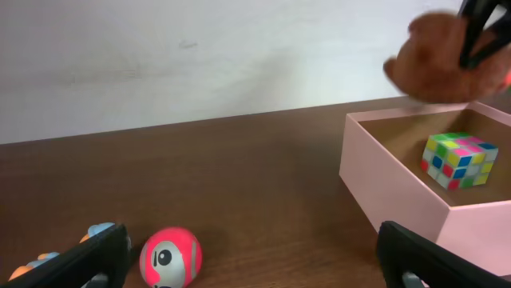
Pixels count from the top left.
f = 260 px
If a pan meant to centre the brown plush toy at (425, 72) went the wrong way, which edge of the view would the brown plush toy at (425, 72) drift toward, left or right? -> right
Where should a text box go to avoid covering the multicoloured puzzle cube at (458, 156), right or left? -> left
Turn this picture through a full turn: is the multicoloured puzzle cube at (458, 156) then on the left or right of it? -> right
